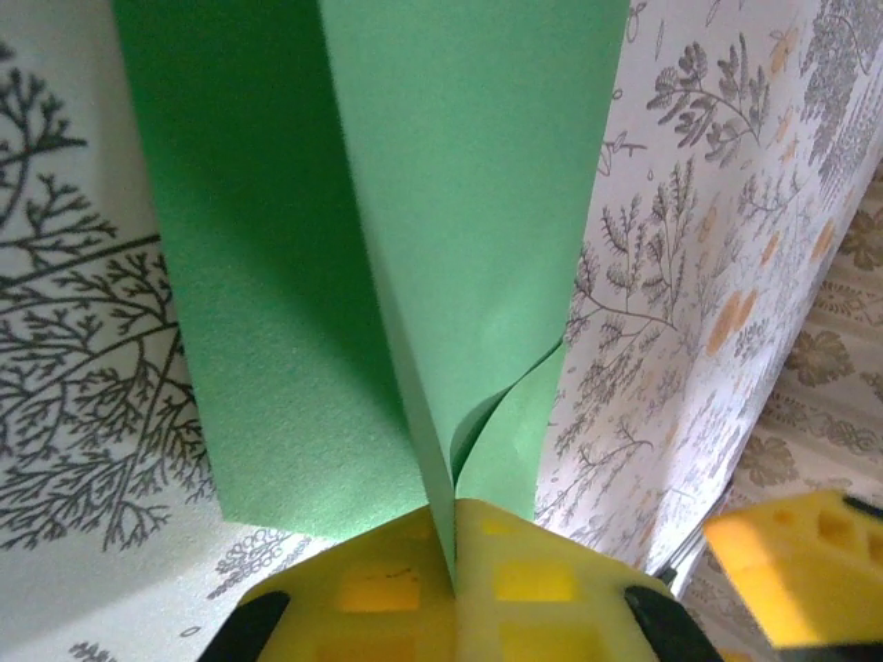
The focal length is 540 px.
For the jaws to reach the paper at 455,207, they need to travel 0.0 cm to the left, 5.0 cm up and 2.6 cm forward.
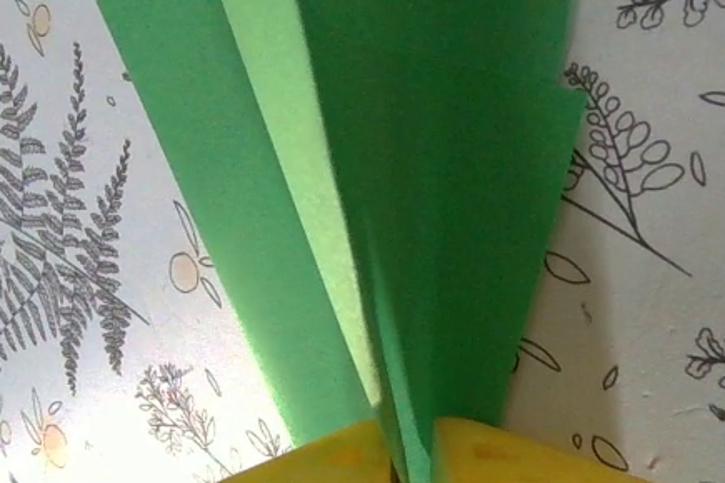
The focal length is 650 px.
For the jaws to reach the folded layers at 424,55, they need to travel 0.1 cm to the right, 5.3 cm up and 1.8 cm forward.
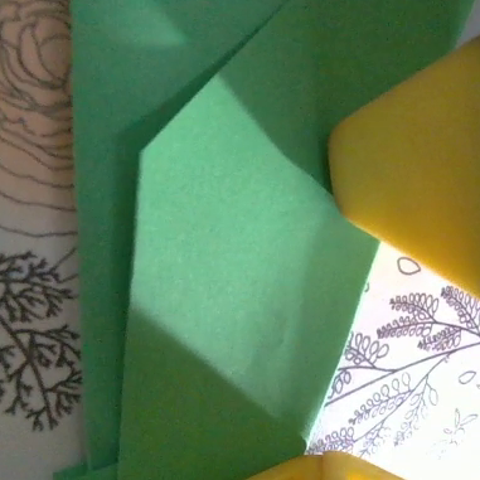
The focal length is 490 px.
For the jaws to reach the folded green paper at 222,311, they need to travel 1.6 cm to the left, 3.7 cm up and 0.3 cm back.
